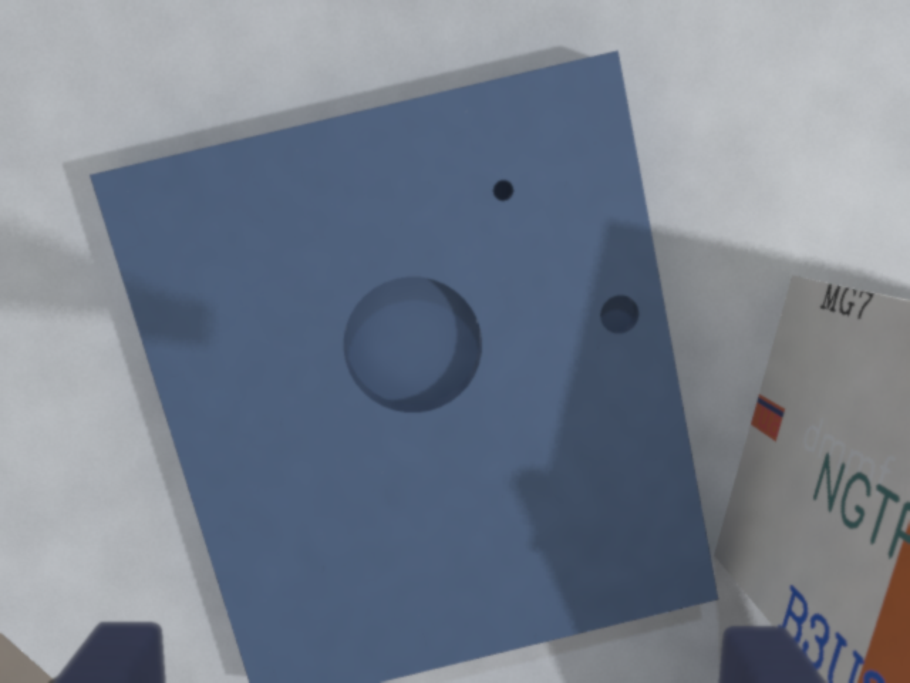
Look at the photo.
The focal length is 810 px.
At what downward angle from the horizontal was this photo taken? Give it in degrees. 79 deg
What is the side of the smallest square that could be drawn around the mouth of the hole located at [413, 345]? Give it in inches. 1.7 in
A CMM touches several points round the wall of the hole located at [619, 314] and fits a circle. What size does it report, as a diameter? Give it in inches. 0.5 in
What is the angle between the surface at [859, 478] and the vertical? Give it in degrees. 0 deg
